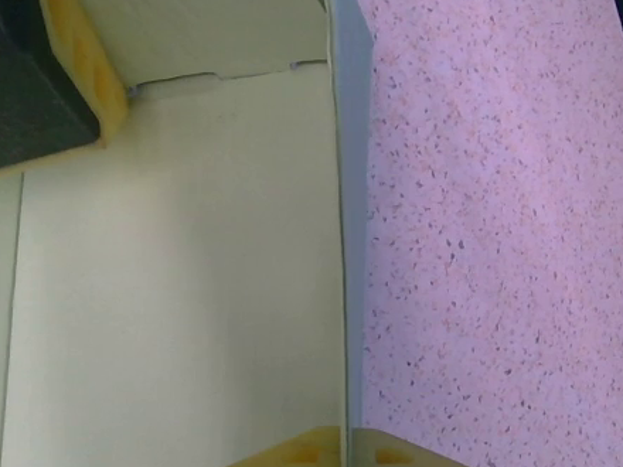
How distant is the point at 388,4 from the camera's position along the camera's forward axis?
10.23 inches

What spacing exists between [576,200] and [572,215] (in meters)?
0.013

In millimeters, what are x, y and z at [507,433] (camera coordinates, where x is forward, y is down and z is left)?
(272, 102, -99)

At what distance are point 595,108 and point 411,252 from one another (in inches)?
8.33

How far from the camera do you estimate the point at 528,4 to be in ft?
1.092

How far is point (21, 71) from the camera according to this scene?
0.085m

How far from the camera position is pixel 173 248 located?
0.160 metres

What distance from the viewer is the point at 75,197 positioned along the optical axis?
169mm

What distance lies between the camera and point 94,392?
0.528 ft

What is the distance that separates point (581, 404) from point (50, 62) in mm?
327

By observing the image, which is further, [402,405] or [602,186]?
[602,186]

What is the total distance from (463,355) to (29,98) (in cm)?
22.1

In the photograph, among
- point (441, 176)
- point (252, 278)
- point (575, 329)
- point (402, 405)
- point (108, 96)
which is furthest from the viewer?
point (575, 329)

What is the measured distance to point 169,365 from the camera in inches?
6.15

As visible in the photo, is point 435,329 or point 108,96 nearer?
point 108,96

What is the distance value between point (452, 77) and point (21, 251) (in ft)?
0.695

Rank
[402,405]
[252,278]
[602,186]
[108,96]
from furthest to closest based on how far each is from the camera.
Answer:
1. [602,186]
2. [402,405]
3. [252,278]
4. [108,96]

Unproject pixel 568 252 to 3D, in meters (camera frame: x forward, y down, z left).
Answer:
(0.326, 0.012, -0.155)

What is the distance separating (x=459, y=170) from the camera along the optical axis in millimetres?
275

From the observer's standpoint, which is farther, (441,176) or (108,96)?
(441,176)

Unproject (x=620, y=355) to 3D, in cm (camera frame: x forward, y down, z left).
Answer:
(34.8, 8.0, -20.2)

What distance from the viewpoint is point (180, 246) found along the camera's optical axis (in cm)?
15.9

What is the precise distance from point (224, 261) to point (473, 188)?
0.167 meters
